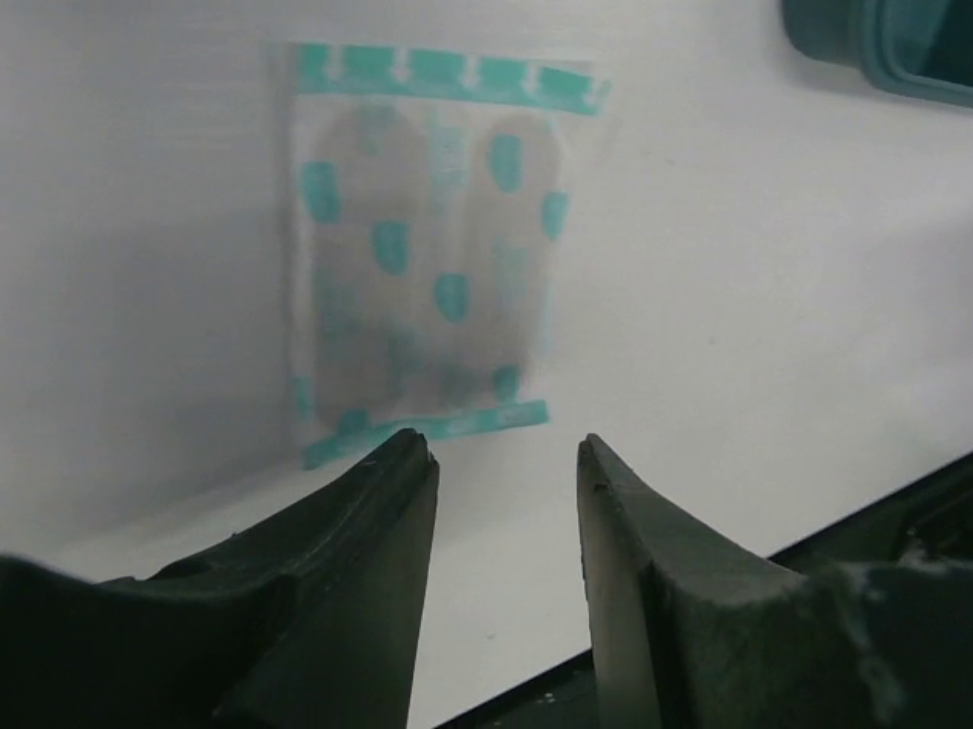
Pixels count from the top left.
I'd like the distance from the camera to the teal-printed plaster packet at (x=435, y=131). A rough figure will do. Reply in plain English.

The estimated depth of the teal-printed plaster packet at (x=435, y=131) from the camera is 13 centimeters.

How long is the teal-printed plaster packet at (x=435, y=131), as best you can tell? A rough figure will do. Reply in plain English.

In real life, the teal-printed plaster packet at (x=435, y=131) is about 9 centimeters long.

